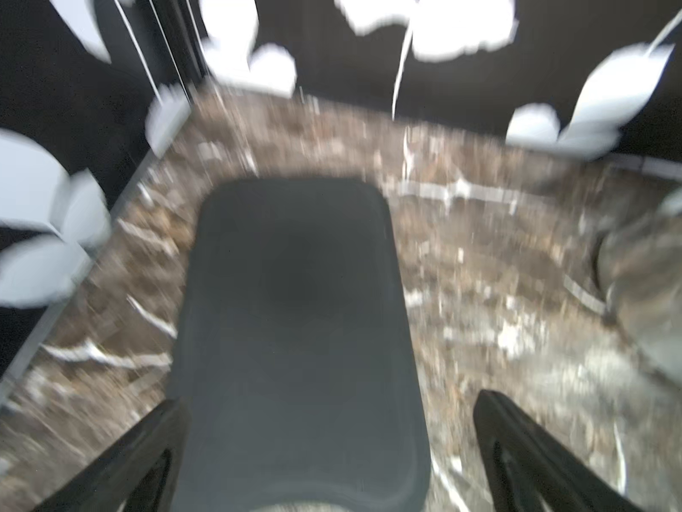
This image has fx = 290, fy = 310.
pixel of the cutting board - (297,287)
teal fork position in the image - No teal fork in view
